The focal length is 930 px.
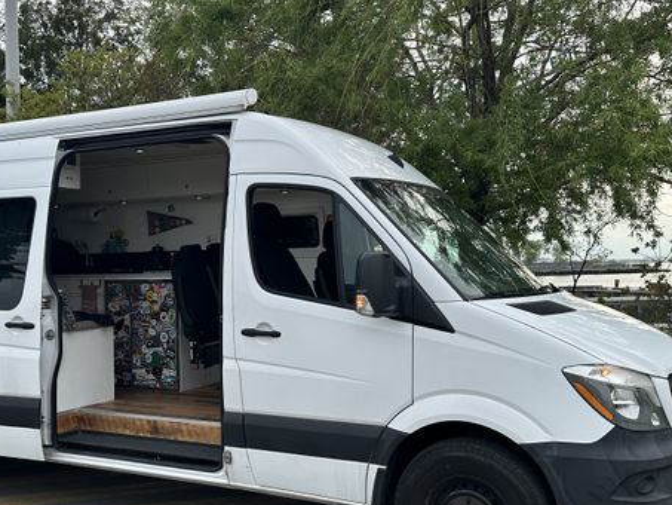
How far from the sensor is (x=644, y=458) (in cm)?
467

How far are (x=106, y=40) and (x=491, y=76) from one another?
58.6ft

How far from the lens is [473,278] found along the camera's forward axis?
17.9 feet

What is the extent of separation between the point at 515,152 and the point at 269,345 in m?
3.39

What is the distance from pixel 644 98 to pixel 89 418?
16.3 ft

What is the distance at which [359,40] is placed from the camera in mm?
8381

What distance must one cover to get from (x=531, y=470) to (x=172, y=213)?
17.4 ft

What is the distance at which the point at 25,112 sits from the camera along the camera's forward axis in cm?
1286

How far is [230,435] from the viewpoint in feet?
18.4

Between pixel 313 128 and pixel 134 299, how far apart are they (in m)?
3.00

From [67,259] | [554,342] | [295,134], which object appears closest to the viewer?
[554,342]

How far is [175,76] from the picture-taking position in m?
10.4

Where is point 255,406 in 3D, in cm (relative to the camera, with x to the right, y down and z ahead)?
(-48, 92, 551)

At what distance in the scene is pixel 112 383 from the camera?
23.4ft

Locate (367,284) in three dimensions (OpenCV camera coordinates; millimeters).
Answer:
(161, 170, 4970)

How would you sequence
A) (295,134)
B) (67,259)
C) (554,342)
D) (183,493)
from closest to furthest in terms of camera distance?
1. (554,342)
2. (295,134)
3. (183,493)
4. (67,259)

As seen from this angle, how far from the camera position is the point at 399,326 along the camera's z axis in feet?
16.8

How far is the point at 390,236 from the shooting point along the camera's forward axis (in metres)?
5.31

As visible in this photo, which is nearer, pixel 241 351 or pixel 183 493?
pixel 241 351

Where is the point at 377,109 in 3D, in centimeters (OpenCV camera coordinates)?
(37, -130, 862)

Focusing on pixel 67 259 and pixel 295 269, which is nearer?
pixel 295 269

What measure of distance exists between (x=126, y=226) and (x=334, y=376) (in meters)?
4.83
